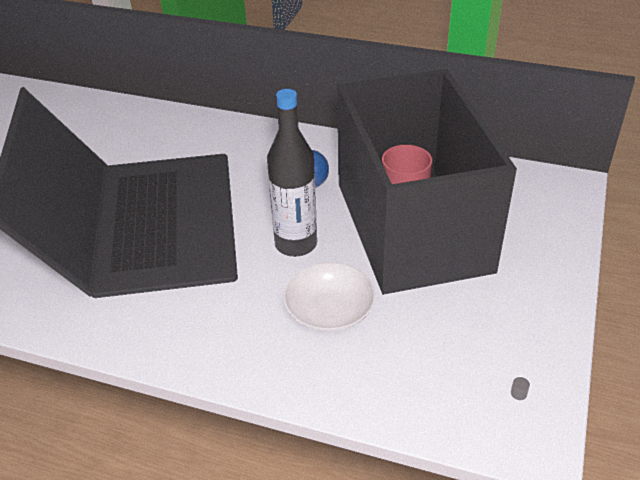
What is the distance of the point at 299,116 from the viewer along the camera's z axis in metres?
1.71

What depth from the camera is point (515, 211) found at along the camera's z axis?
1.38 metres

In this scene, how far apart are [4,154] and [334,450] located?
971 mm

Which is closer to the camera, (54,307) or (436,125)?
(54,307)

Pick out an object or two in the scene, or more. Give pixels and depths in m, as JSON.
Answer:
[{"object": "bottle", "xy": [292, 182], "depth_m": 1.198}, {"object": "cap", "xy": [520, 388], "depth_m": 1.064}]

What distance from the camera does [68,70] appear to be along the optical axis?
183.9cm

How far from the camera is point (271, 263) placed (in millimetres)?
1297

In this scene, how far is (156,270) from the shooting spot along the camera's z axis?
127.5 centimetres

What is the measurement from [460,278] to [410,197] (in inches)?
8.53

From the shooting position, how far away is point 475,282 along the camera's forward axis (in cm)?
125.2

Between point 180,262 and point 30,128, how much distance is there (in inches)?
13.93

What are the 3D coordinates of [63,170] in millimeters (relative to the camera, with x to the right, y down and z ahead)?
(-456, -123, 1342)

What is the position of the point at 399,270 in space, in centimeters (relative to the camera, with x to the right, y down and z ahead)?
(12.7, 4.9, 120.6)

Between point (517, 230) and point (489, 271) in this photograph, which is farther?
point (517, 230)

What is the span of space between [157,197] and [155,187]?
3.0cm

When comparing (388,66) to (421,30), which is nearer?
(388,66)

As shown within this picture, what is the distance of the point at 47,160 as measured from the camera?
4.305 feet

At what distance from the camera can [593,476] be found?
1.67 m
